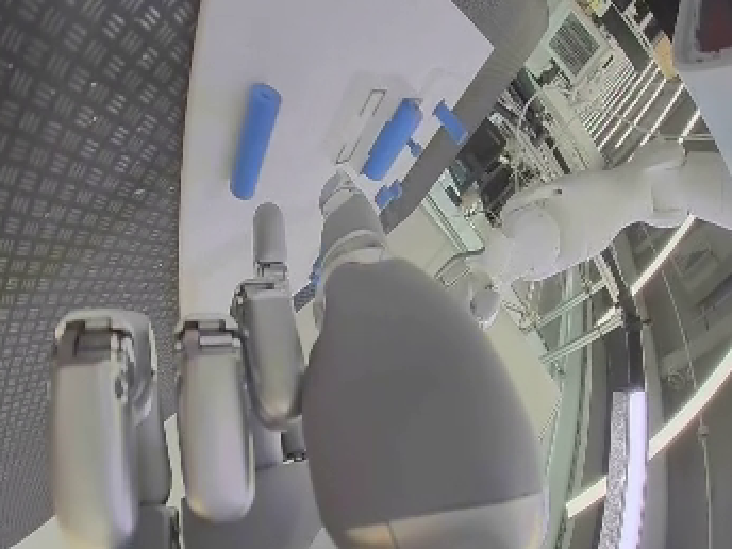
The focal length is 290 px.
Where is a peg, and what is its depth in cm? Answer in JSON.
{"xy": [254, 137], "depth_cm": 12.5}
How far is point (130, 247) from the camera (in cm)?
13.3
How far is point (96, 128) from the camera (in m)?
0.079
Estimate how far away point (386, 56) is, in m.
0.171
